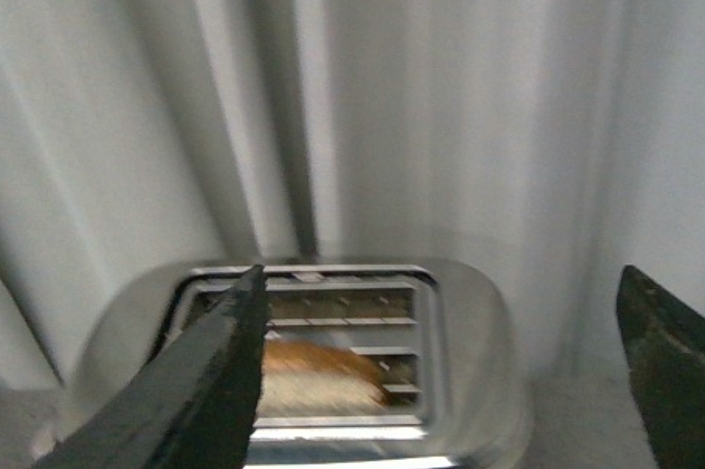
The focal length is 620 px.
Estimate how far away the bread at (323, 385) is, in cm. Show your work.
Real size ~ 3.4 cm
Edge pixels: (323, 345), (323, 415)
Apparent size = 415 - 345 = 70 px
Depth = focal length * real size / apparent size = 620 * 3.4 / 70 = 30.1 cm
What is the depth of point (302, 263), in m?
0.416
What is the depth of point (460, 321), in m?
0.365
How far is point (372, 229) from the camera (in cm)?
50.1
